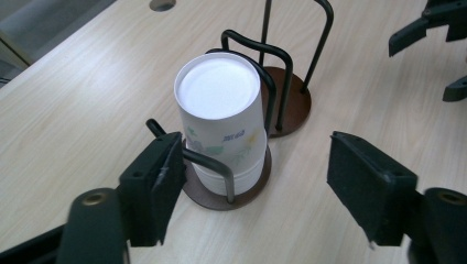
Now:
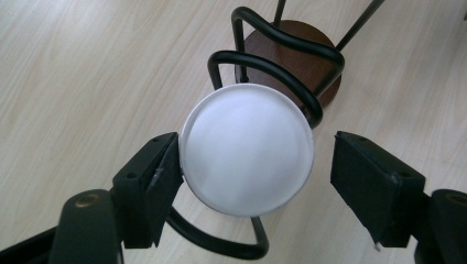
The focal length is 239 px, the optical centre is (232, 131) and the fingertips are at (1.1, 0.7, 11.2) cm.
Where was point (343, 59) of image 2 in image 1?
[290, 61]
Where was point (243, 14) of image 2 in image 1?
[228, 33]
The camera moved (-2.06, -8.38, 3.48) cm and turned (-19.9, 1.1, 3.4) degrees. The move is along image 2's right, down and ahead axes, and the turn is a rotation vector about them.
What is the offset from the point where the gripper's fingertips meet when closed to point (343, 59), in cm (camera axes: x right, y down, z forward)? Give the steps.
In image 1: (290, 61)
Lens distortion: small
Corrected for the turn = (290, 61) rotated by (19.9, -1.1, -3.4) degrees = (288, -48)
Disparity in y = -48 - 59 = -107 px
Pixels from centre = -48 - 131 = -179 px
Depth = (focal length * move down - pixels from centre * move ahead) / disparity = (239 * (-8.38) - (-179) * 3.48) / (-107) = (-2002.82 - (-622.92)) / (-107) = -1379.9 / (-107) = 12.9 cm
Right of the camera = (x - centre x) * depth / focal length = (343 - 232) * 12.9 / 239 = 6.0 cm
Down from the camera = (y - centre y) * depth / focal length = (59 - 131) * 12.9 / 239 = -3.9 cm
From the fingertips = (right, down, depth) - fingertips = (6.0, -3.9, 12.9) - (1.1, 0.7, 11.2) = (4.9, -4.6, 1.7) cm
Between the fingers? no
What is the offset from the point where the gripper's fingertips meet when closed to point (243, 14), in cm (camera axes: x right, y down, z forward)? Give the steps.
In image 1: (228, 33)
Lens distortion: small
Corrected for the turn = (228, 33) rotated by (19.9, -1.1, -3.4) degrees = (212, -85)
Disparity in y = -85 - 14 = -99 px
Pixels from centre = -85 - 131 = -216 px
Depth = (focal length * move down - pixels from centre * move ahead) / disparity = (239 * (-8.38) - (-216) * 3.48) / (-99) = (-2002.82 - (-751.68)) / (-99) = -1251.14 / (-99) = 12.6 cm
Right of the camera = (x - centre x) * depth / focal length = (243 - 232) * 12.6 / 239 = 0.6 cm
Down from the camera = (y - centre y) * depth / focal length = (14 - 131) * 12.6 / 239 = -6.2 cm
From the fingertips = (right, down, depth) - fingertips = (0.6, -6.2, 12.6) - (1.1, 0.7, 11.2) = (-0.5, -6.9, 1.4) cm
Between the fingers? no
